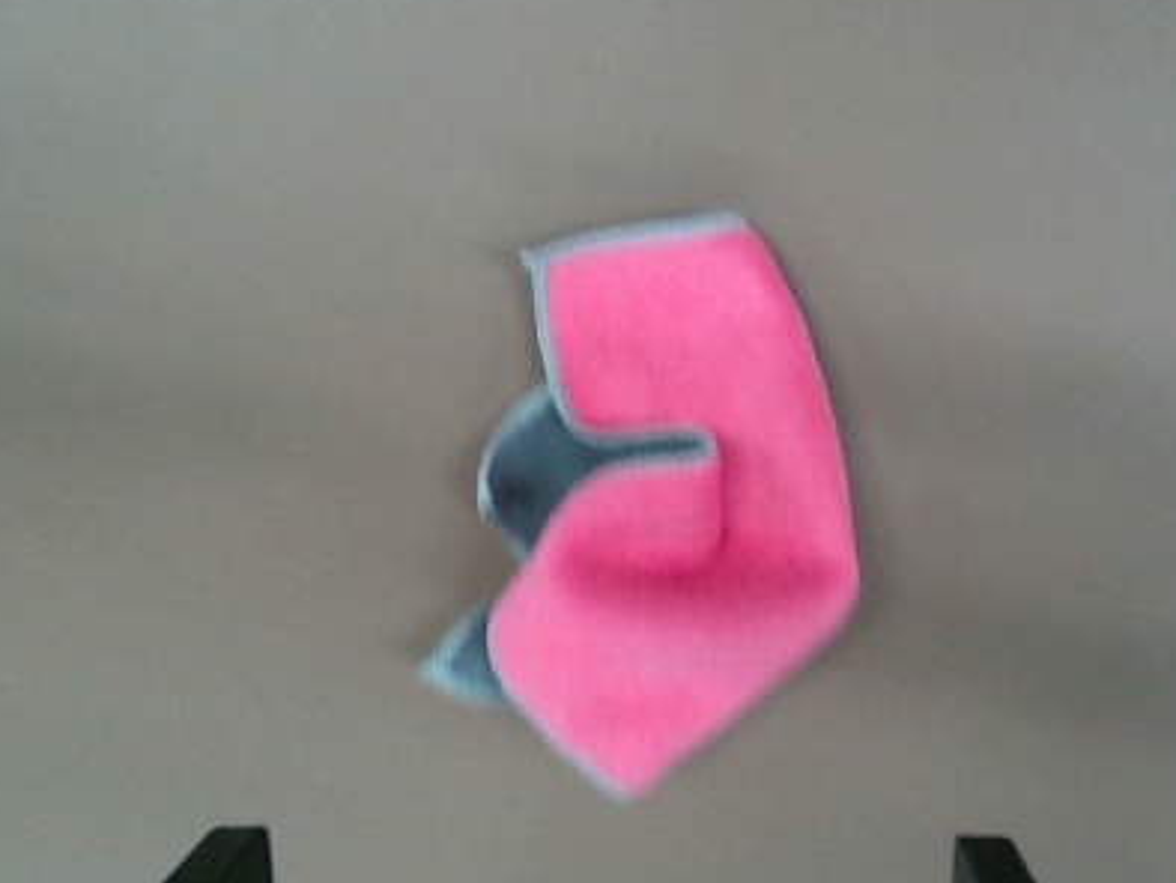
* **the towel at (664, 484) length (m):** 0.22
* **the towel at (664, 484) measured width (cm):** 14
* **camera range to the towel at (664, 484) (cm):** 41
